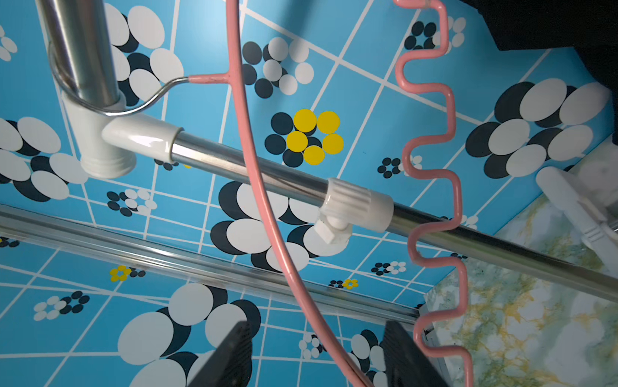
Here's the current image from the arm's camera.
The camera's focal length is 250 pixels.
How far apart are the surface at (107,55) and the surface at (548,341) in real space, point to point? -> 573 millimetres
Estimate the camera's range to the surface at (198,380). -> 67 millimetres
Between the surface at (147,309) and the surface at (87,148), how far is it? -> 408 millimetres
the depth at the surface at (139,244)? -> 496 millimetres
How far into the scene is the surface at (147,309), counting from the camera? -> 454 millimetres
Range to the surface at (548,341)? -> 362 millimetres
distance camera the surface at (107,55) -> 125 millimetres
